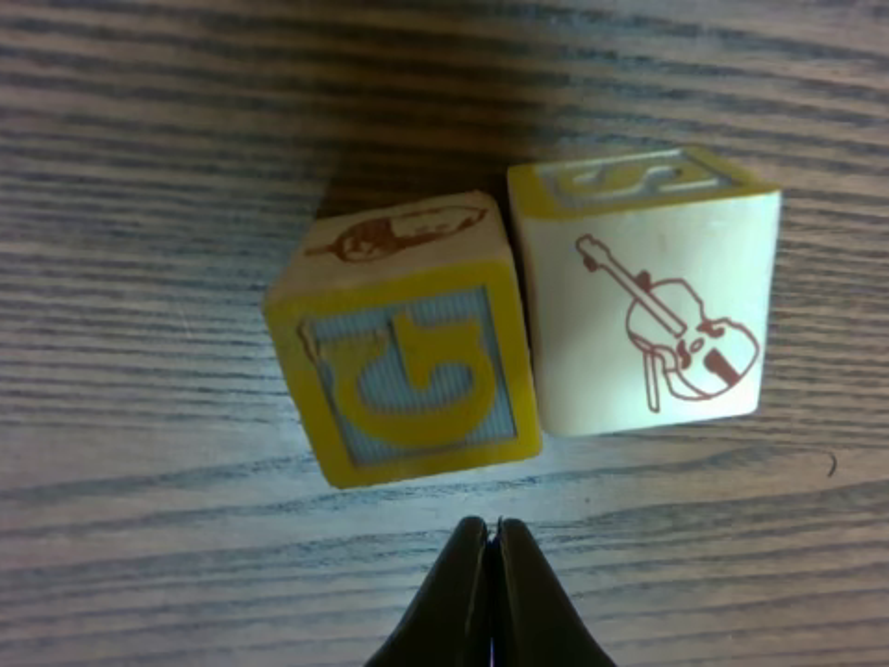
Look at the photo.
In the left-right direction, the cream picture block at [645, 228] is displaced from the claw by 18 millimetres right.
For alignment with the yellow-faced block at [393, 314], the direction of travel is left.
